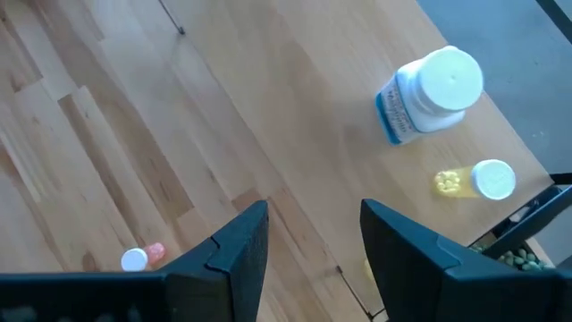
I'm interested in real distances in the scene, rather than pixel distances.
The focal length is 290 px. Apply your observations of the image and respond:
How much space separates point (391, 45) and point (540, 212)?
177 mm

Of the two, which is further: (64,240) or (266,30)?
(64,240)

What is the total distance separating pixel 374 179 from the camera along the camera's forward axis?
0.25 m

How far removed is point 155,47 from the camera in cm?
40.4

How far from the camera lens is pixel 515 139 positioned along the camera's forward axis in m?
0.26

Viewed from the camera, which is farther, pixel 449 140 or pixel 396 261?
pixel 449 140

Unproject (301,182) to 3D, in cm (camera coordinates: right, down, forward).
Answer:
(0.9, 1.6, 24.4)

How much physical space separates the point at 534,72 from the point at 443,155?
1.53 meters

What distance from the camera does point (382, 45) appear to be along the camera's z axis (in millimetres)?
258

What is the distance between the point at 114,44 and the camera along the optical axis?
1.324ft

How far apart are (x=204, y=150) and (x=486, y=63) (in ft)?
4.77

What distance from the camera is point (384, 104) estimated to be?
0.745 feet

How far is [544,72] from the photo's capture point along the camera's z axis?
1.33 meters

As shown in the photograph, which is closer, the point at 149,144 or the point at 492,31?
the point at 149,144

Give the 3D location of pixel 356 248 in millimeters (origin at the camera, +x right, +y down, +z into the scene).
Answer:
(54, 71, 238)

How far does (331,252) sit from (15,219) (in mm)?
415

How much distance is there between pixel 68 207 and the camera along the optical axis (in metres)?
0.38

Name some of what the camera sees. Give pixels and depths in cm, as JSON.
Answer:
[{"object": "large white bottle", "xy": [429, 93], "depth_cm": 17.0}]
